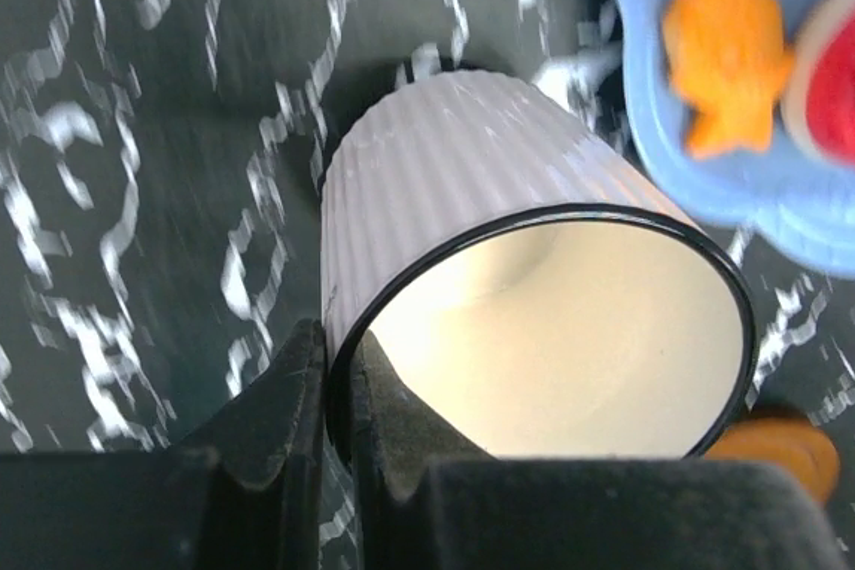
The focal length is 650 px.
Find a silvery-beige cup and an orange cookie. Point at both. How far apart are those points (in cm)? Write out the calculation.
Silvery-beige cup: pixel (550, 302), depth ≈ 18.0 cm
Orange cookie: pixel (782, 441), depth ≈ 30.6 cm
Gap across the image ≈ 17.0 cm
Depth gap = 30.6 - 18.0 = 12.6 cm
Straight-line distance = √(gap across the image² + depth gap²) = √(17.0² + 12.6²) = 21.2 cm
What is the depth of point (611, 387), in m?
0.157
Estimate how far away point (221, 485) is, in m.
0.039
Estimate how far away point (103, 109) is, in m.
0.196
